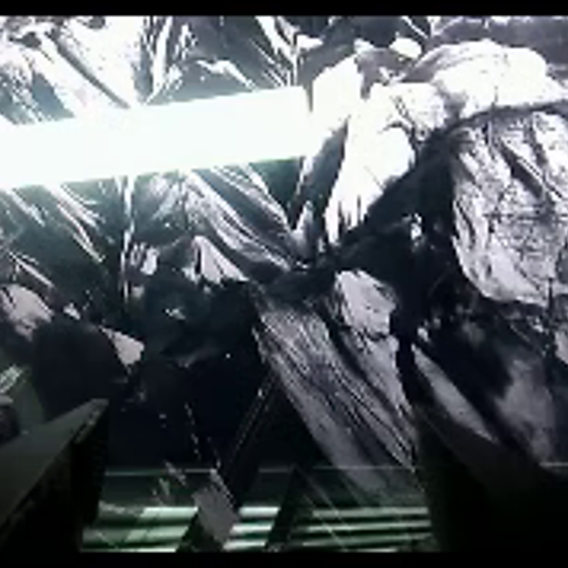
The spot at (65,400) closer than the spot at (279,39)?
no
Which has the larger depth value, the spot at (43,142) or the spot at (454,454)?
the spot at (43,142)
Estimate how far from the lens the spot at (167,65) is. (in centimeters) A rough figure will do.
about 31 cm
what is distance of the spot at (560,180) to the camera
(in centimeters) A rough figure will do.
about 29 cm
camera to the spot at (49,119) distance pls
(in centimeters) A rough figure will do.
about 34 cm
What's the as-the-crow-flies distance from the spot at (560,180) to the spot at (65,400) (centimeters)? A rough figure will do.
about 28 cm
